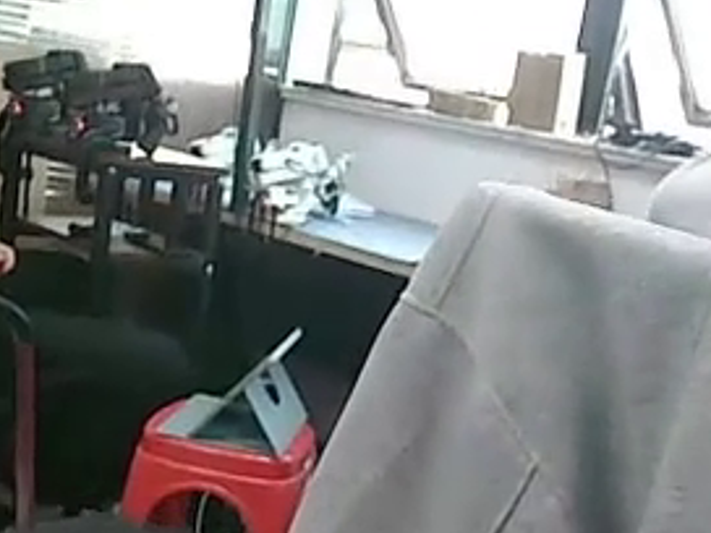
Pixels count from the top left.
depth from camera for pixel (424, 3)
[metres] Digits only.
3.54
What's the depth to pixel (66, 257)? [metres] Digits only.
2.42
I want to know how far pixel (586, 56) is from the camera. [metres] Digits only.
3.15
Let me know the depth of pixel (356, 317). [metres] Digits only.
2.40
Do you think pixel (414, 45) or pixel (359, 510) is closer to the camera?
pixel (359, 510)
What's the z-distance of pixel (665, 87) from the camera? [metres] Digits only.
2.99
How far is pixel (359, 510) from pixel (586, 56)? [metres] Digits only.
2.51
